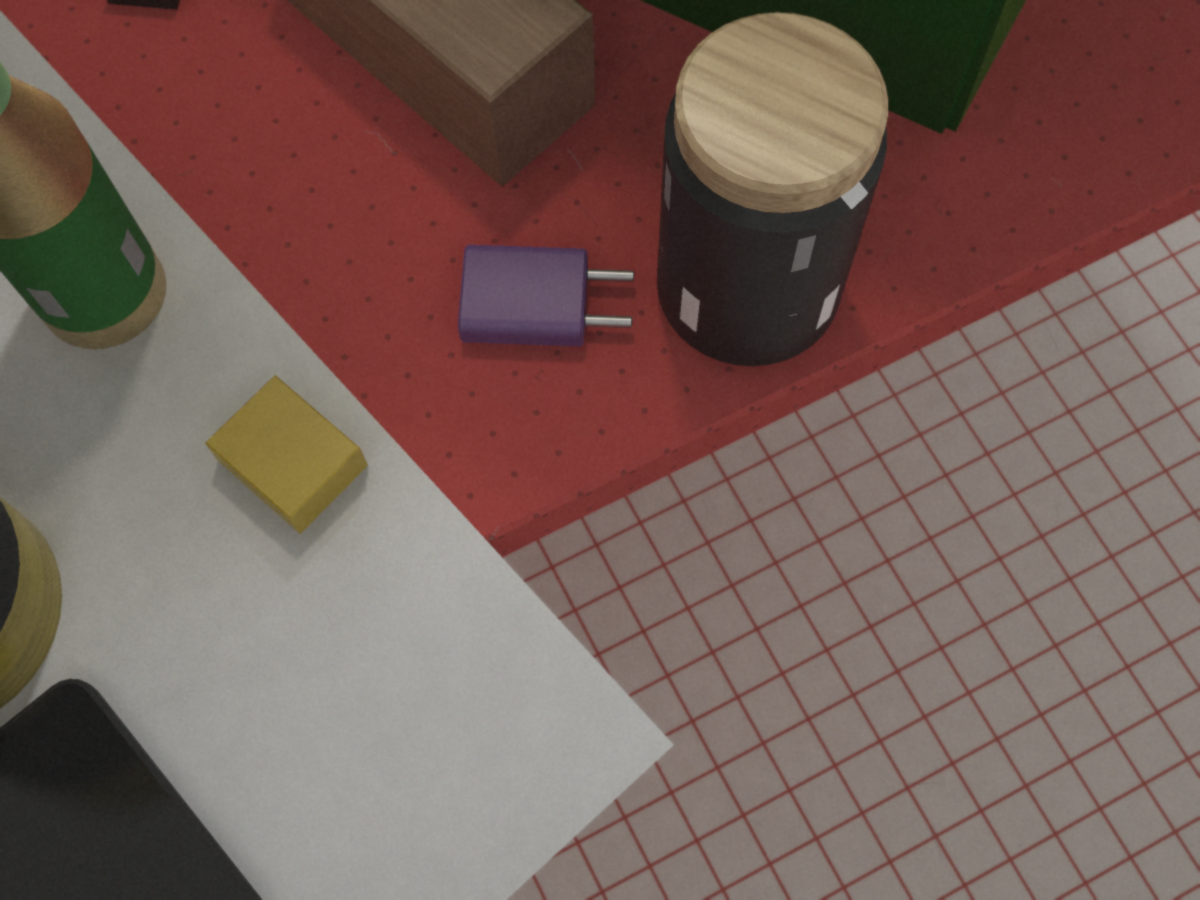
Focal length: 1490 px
The vector from the jar at (x=767, y=185) to the point at (x=1034, y=503) has a length of 89.2 centimetres.
The distance separating the block at (x=287, y=454) and the charger at (x=530, y=295) is roughly 10.6 centimetres.
The charger at (x=530, y=295) sits 54.7 centimetres from the camera.
The camera sees the jar at (x=767, y=185) at a depth of 43.5 centimetres.
Looking at the point at (x=32, y=817) and the point at (x=777, y=435), what sits nearer the lens is the point at (x=32, y=817).
The block at (x=287, y=454) has a depth from the camera of 52.1 centimetres.
From the lens, the point at (x=688, y=331) is about 54.0 centimetres away.
Seen from the camera, the point at (x=1034, y=151) lies at a depth of 58.3 centimetres.
